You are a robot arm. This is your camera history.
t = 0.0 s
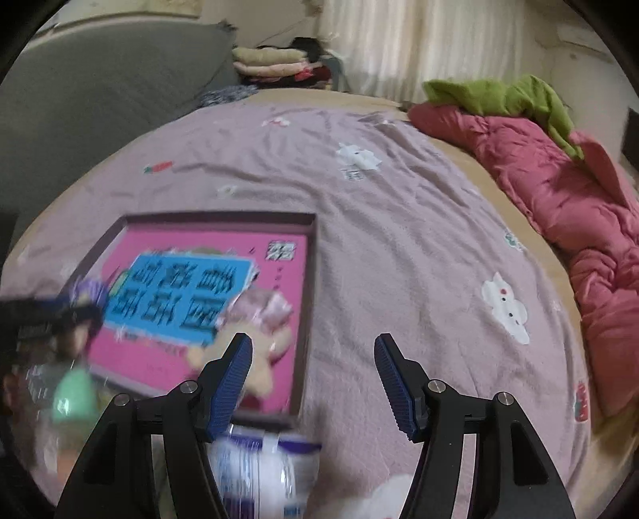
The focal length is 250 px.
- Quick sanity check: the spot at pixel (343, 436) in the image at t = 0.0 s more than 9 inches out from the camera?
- No.
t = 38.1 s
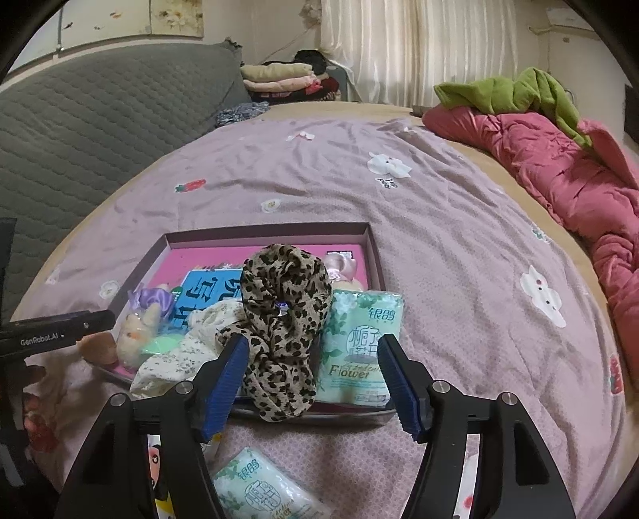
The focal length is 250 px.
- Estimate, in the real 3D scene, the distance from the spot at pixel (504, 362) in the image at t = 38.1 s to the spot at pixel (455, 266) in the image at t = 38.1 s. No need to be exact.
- 5 inches.
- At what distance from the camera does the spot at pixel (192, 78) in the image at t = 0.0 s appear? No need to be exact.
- 33 inches.
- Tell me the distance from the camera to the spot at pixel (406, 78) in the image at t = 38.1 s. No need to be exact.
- 70 inches.
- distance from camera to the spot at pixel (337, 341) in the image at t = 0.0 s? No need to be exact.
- 8 inches.
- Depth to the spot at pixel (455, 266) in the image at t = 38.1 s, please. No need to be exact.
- 10 inches.
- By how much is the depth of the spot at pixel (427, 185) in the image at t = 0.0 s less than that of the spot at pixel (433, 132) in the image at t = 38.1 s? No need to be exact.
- 14 inches.
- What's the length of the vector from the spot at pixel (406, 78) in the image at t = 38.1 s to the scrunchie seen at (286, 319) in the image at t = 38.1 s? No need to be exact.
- 109 inches.
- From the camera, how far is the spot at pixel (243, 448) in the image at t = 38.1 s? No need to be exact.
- 6 inches.
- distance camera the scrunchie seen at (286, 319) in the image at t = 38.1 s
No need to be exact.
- 6 inches.
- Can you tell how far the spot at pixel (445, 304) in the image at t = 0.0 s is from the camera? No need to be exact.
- 9 inches.
